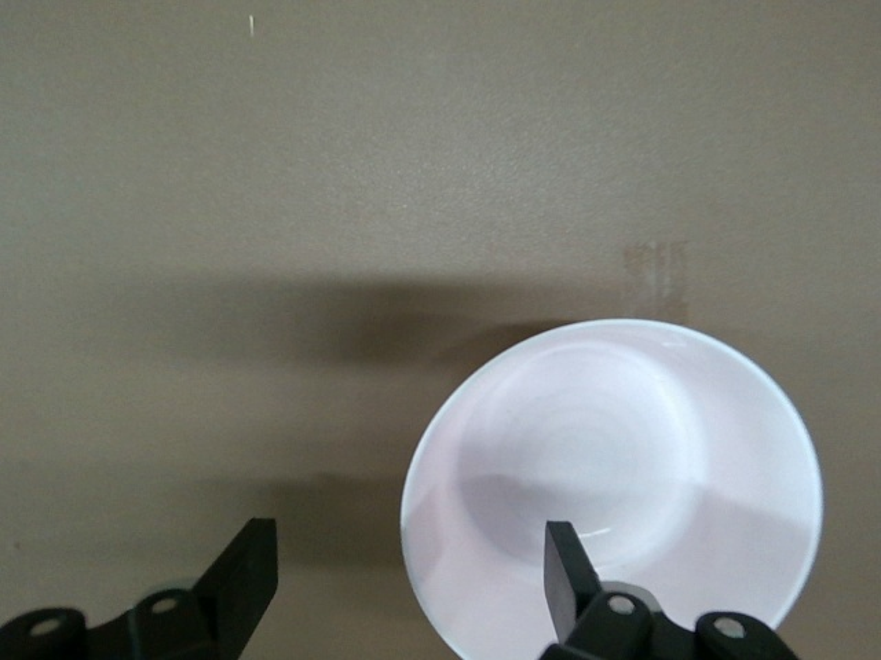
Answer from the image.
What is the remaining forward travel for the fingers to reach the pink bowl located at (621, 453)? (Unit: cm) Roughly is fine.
3 cm
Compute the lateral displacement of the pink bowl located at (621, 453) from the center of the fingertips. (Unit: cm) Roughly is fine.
right: 7 cm
